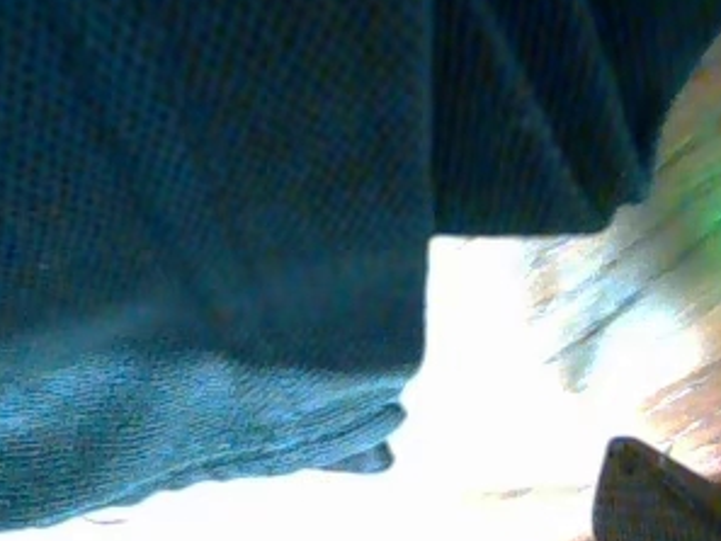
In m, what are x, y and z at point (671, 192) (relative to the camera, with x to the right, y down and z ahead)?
(0.032, -0.008, 0.087)

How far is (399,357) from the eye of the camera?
0.263 ft

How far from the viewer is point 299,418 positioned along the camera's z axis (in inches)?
3.71

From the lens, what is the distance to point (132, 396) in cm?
8.2

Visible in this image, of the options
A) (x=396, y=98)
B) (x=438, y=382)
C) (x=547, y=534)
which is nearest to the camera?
(x=396, y=98)

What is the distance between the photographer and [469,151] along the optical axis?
6.2 centimetres

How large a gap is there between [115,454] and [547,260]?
0.054 meters

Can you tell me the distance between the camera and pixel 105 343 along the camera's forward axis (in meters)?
0.070

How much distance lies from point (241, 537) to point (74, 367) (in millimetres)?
63

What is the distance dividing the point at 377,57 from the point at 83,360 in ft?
0.136

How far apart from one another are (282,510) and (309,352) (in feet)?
0.181

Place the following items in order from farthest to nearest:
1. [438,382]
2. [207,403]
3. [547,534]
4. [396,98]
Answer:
[547,534] > [438,382] > [207,403] > [396,98]

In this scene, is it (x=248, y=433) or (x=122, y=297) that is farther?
(x=248, y=433)

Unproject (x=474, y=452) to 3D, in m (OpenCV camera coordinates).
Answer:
(0.016, 0.026, 0.116)

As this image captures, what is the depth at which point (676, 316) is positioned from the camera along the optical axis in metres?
0.101

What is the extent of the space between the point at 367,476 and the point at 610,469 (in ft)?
0.120

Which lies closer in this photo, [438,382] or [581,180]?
[581,180]

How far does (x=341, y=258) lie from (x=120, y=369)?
0.028 meters

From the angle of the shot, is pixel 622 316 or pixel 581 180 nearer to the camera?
pixel 581 180

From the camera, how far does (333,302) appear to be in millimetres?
70

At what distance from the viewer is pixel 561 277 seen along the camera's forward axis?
94 mm

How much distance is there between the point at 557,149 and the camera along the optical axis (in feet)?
0.209

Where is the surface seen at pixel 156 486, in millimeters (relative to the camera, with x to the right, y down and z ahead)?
(-29, 31, 112)
